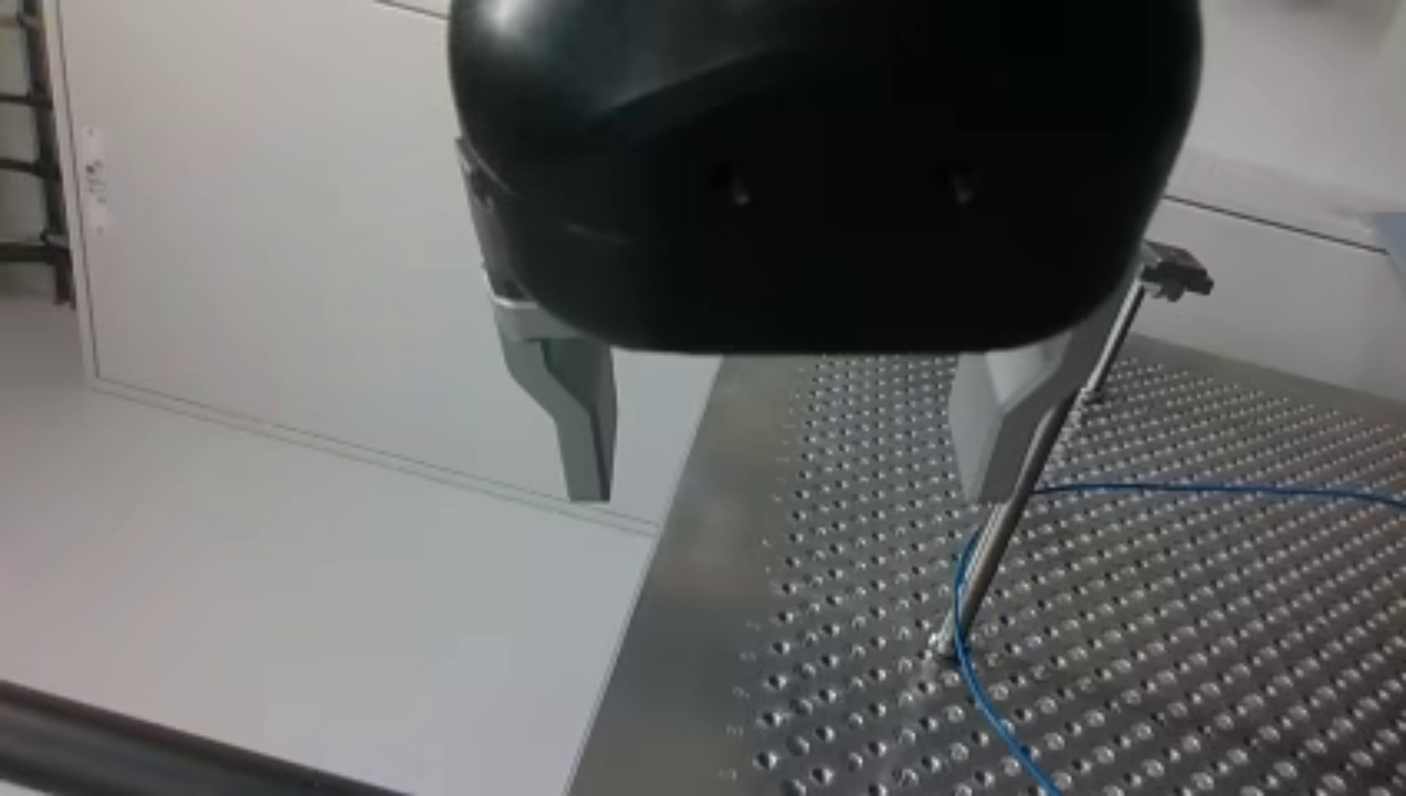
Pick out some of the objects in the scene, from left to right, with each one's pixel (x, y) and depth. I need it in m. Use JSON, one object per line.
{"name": "metal rod", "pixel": [11, 253], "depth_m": 1.743}
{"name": "metal rod", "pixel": [38, 61], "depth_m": 1.601}
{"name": "metal rod", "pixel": [51, 744], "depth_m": 0.334}
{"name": "blue cable", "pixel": [963, 651], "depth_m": 0.418}
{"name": "metal rod", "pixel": [1003, 522], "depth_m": 0.395}
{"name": "black clamp", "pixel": [1172, 270], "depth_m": 0.622}

